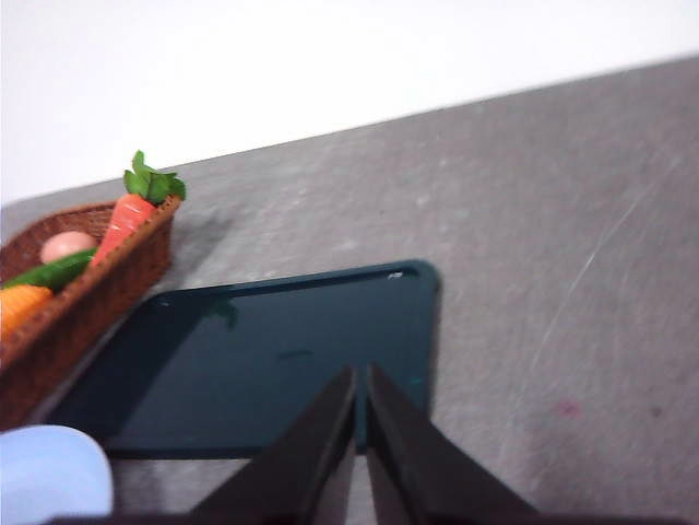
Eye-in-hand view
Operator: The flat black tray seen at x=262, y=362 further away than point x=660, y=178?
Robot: No
